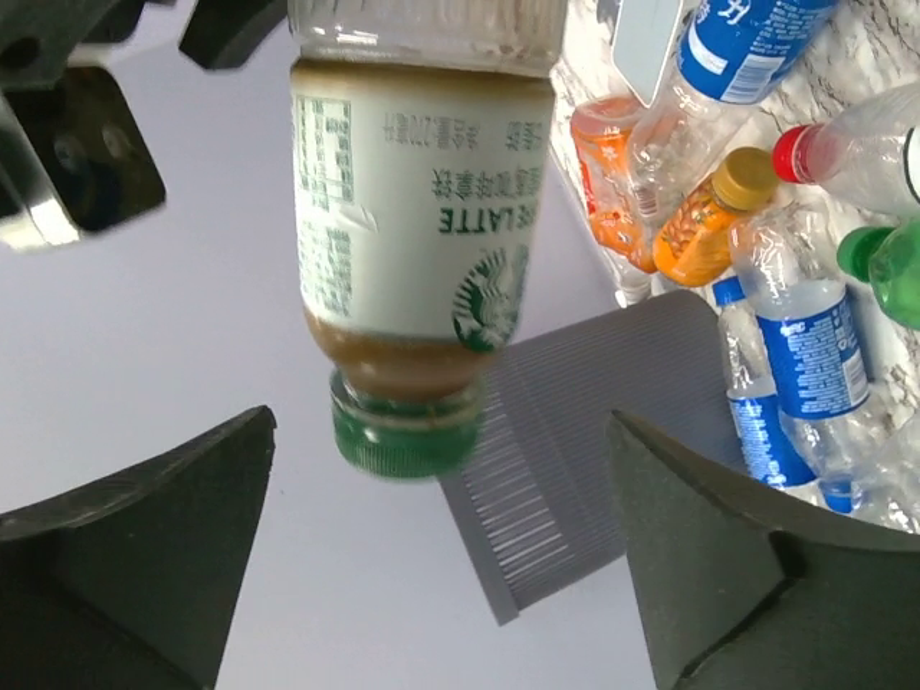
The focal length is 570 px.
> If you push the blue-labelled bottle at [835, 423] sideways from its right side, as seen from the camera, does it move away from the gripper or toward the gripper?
toward the gripper
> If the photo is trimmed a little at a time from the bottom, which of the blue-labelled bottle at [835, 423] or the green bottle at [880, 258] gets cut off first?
the blue-labelled bottle
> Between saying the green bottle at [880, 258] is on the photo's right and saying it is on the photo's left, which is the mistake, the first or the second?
the second
